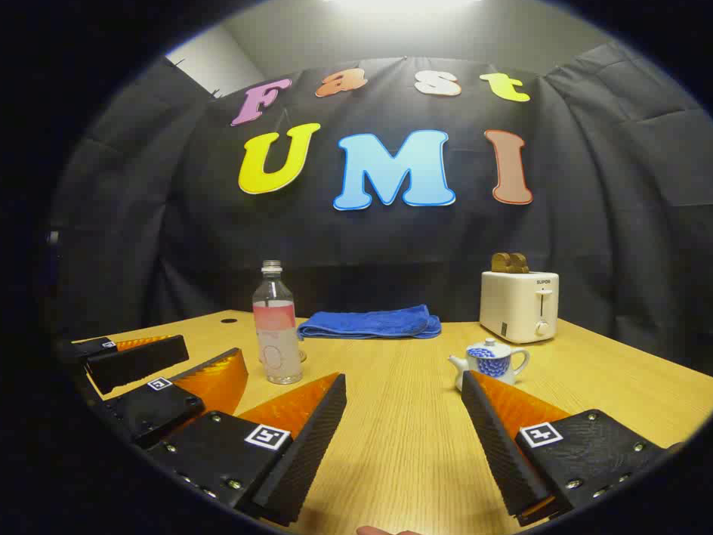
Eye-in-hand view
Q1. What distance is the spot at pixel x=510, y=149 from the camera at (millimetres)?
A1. roughly 597 mm

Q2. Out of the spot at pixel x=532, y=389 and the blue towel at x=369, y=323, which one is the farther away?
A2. the blue towel at x=369, y=323

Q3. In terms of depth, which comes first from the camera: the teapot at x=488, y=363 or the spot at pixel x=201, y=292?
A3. the teapot at x=488, y=363

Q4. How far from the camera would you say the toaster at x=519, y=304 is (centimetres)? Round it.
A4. roughly 39 cm

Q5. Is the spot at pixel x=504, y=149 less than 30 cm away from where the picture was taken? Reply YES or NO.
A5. NO

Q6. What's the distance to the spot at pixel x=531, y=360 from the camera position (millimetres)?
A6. roughly 309 mm

